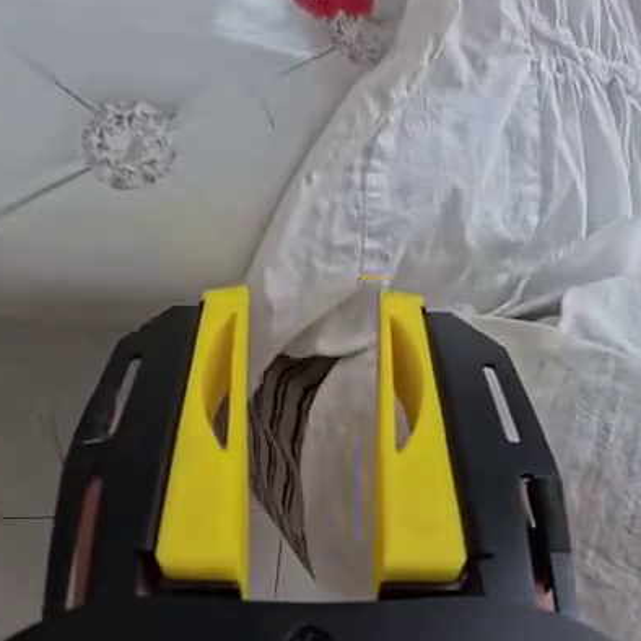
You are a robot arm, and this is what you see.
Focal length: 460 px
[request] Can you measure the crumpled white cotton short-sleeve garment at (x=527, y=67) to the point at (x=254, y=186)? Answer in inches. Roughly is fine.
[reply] Approx. 7 in.
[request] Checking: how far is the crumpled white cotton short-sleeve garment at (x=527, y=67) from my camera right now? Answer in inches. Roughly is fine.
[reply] Approx. 9 in.
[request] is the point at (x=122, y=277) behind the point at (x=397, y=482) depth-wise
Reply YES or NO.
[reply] YES.
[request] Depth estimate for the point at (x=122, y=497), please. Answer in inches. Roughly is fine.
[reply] Approx. 3 in.
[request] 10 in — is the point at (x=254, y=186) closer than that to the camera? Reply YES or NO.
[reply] YES.
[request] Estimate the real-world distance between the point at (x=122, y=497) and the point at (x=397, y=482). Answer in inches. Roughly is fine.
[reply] Approx. 2 in.
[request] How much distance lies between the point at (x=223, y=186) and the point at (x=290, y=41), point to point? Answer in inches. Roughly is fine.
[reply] Approx. 3 in.
